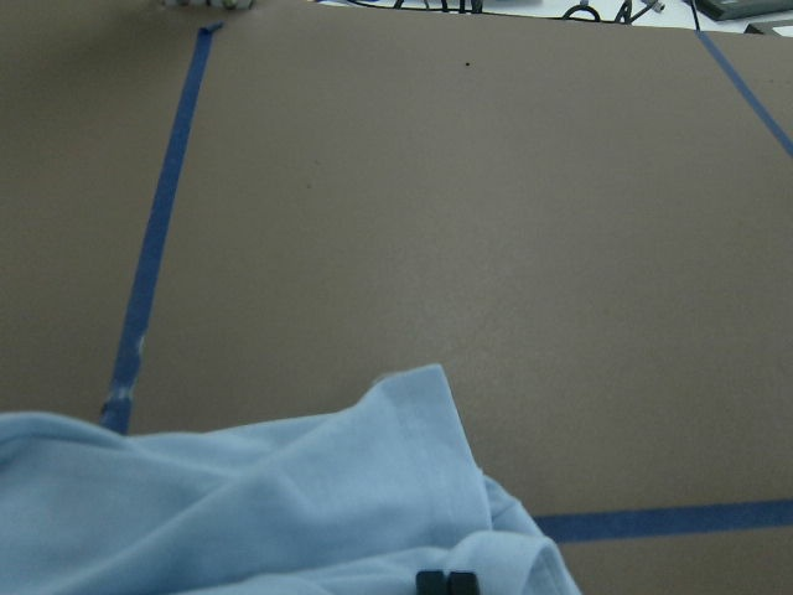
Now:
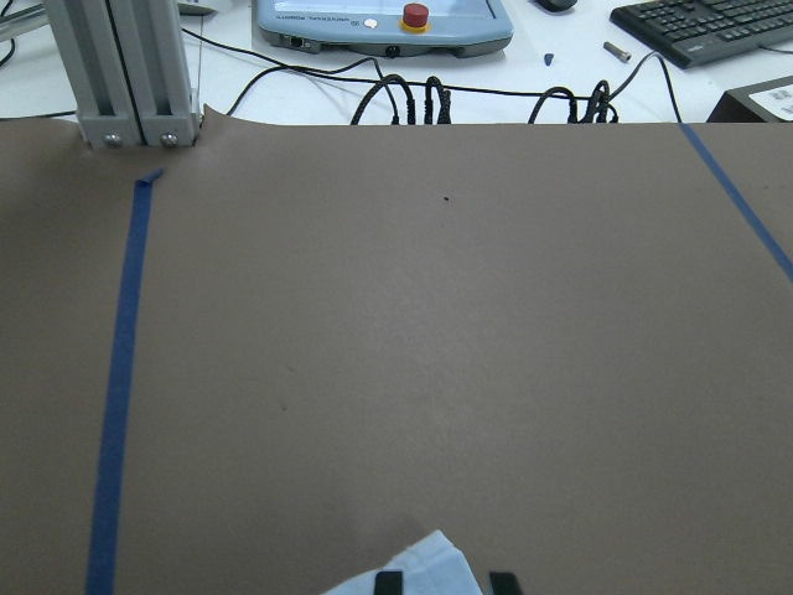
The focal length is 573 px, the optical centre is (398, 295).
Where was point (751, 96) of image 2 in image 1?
[775, 28]
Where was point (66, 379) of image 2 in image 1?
[133, 150]
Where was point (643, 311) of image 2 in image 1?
[640, 155]
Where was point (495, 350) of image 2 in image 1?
[500, 168]
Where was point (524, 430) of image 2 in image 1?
[520, 222]
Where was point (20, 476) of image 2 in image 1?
[93, 205]
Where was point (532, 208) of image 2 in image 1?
[546, 77]
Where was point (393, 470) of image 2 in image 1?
[401, 235]
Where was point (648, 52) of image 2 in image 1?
[682, 6]
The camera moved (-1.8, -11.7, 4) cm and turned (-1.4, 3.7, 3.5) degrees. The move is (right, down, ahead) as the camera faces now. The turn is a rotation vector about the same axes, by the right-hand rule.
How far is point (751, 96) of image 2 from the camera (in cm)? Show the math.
Same point in image 1: (775, 28)
Lens distortion: small
With the camera's turn undone = (775, 28) rotated by (1.4, -3.7, -3.5) degrees = (712, 0)
Shift in y = 0 − 96 = -96 px
Pixels from centre = 0 − 295 = -295 px
Depth = (focal length × move down − pixels from centre × move ahead) ÷ shift = (573 × (-11.7) − (-295) × 4) ÷ (-96) = (-6704.1 − (-1180)) ÷ (-96) = -5524.1 ÷ (-96) = 57.5 cm
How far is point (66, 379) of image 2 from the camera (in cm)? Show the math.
Same point in image 1: (133, 150)
Lens distortion: small
With the camera's turn undone = (133, 150) rotated by (1.4, -3.7, -3.5) degrees = (76, 148)
Shift in y = 148 − 379 = -231 px
Pixels from centre = 148 − 295 = -147 px
Depth = (focal length × move down − pixels from centre × move ahead) ÷ shift = (573 × (-11.7) − (-147) × 4) ÷ (-231) = (-6704.1 − (-588)) ÷ (-231) = -6116.1 ÷ (-231) = 26.5 cm
